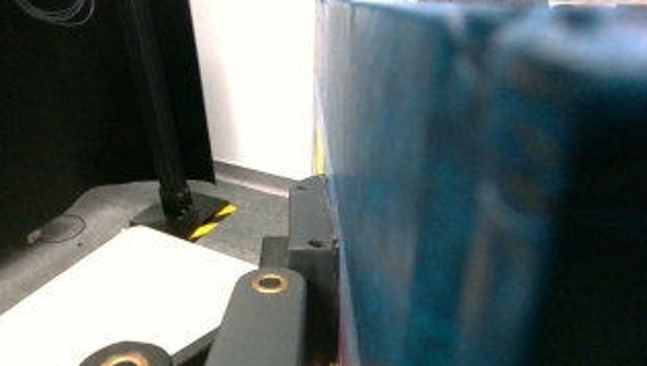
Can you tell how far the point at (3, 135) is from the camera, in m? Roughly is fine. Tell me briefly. 1.4 m, roughly.
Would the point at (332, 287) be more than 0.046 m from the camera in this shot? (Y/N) Y
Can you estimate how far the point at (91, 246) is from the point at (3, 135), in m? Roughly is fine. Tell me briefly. About 0.5 m.
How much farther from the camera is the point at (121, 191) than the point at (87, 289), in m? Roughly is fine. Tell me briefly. Looks like 1.4 m.
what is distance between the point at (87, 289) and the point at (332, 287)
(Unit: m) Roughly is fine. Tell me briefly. Around 0.6 m, point to point.
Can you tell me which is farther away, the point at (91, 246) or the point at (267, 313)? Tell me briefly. The point at (91, 246), by depth.
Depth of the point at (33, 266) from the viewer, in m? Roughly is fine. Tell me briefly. Somewhere near 1.6 m.
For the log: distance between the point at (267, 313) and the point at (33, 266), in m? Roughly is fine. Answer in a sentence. It's about 1.9 m.
